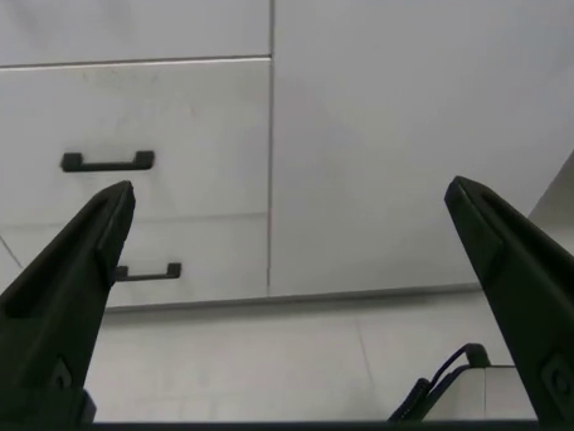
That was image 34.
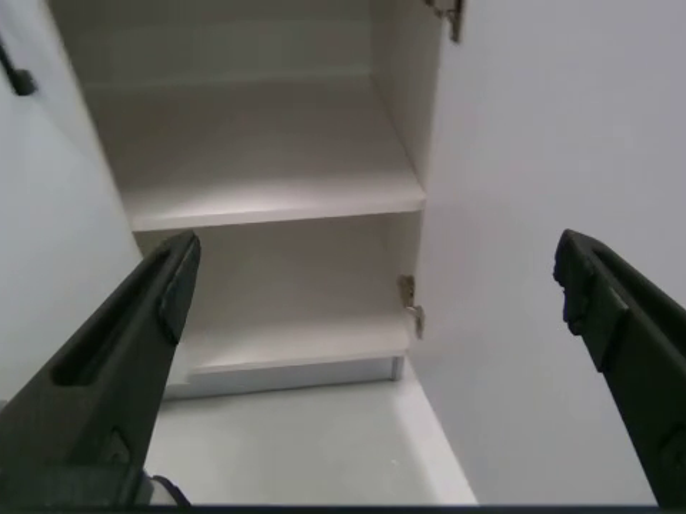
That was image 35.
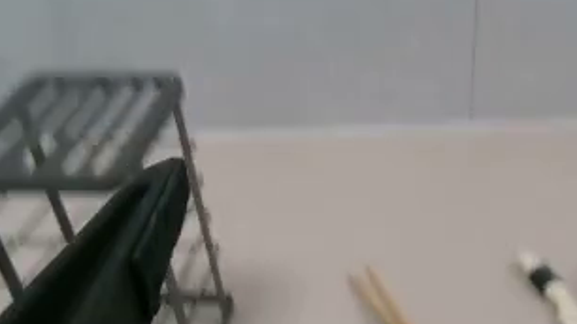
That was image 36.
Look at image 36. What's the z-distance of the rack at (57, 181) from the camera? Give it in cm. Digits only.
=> 36.1
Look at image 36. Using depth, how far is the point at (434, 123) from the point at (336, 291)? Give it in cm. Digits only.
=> 41.4
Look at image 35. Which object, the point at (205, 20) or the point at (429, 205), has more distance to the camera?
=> point at (205, 20)
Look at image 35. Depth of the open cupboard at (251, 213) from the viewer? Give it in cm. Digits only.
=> 56.4
